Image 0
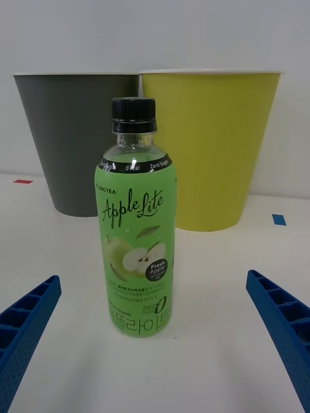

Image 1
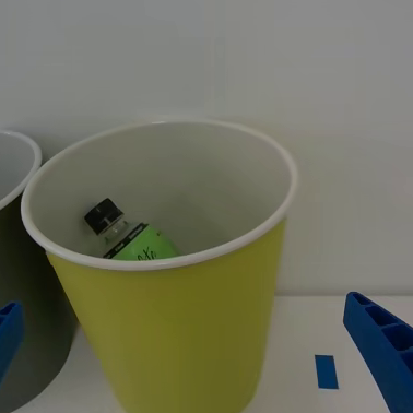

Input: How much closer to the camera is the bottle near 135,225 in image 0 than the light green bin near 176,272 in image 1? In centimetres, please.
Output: 7.2 cm
